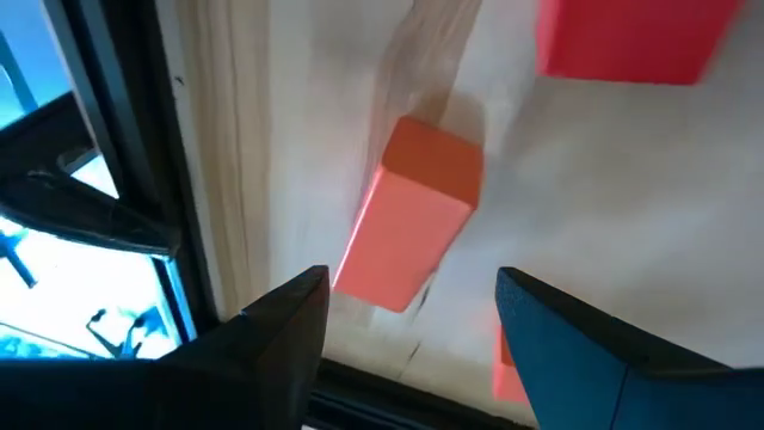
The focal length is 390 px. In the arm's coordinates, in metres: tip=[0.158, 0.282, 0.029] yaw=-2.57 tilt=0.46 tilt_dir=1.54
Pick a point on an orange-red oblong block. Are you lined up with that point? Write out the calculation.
Orange-red oblong block: at (411, 215)
Where the gripper would land: (427, 259)
Error right in the picture ≈ -0.006 m
Error up in the picture ≈ 0.017 m
Picture right, in the arm's axes = (cos(yaw), sin(yaw)) = (cos(-2.57), sin(-2.57)) = (-0.841, -0.541)
Picture up, in the arm's axes = (-sin(yaw), cos(yaw)) = (0.541, -0.841)
Move = error right × picture right + error up × picture up = -0.006 × (-0.841, -0.541) + 0.017 × (0.541, -0.841) = (0.014, -0.011) m
New position = tip + move = (0.158, 0.282) + (0.014, -0.011) = (0.172, 0.271) m
Distance to move = √(0.014² + (-0.011)²) = 0.018 m
Lined up (within 0.02 m)? 0.018 < 0.02, so yes
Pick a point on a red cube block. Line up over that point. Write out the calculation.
Red cube block: at (632, 35)
Where the gripper would land: (427, 259)
Error right in the picture ≈ 0.032 m
Error up in the picture ≈ 0.066 m
Picture right, in the arm's axes = (cos(yaw), sin(yaw)) = (cos(-2.57), sin(-2.57)) = (-0.841, -0.541)
Picture up, in the arm's axes = (-sin(yaw), cos(yaw)) = (0.541, -0.841)
Move = error right × picture right + error up × picture up = 0.032 × (-0.841, -0.541) + 0.066 × (0.541, -0.841) = (0.009, -0.073) m
New position = tip + move = (0.158, 0.282) + (0.009, -0.073) = (0.167, 0.209) m
Distance to move = √(0.009² + (-0.073)²) = 0.074 m
Lined up already (within 0.02 m)? 0.074 ≥ 0.02, so no
